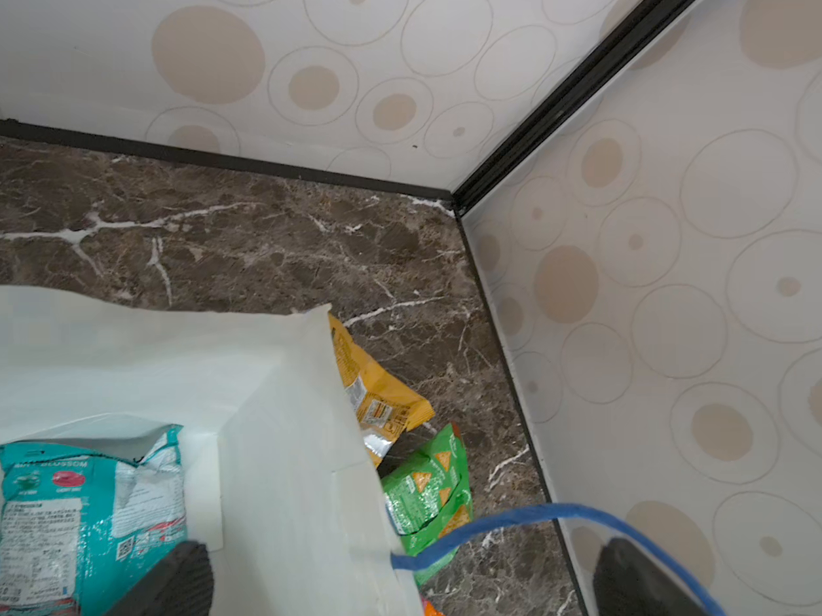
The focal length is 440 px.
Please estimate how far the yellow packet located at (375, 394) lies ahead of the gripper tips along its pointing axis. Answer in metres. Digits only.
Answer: 0.318
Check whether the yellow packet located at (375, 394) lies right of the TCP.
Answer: No.
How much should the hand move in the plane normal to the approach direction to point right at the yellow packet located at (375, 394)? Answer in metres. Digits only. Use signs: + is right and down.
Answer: [-0.022, 0.186]
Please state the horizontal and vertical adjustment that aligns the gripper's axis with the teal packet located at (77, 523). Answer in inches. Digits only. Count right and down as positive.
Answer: [-8.4, 6.2]
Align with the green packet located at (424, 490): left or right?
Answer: right
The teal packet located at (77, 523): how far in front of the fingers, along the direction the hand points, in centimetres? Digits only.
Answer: 14.5
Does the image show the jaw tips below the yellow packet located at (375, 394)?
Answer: Yes.
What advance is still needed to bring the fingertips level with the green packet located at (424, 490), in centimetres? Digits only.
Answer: 24.5
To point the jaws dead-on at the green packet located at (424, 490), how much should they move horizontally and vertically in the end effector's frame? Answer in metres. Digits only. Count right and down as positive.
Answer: [0.026, 0.237]
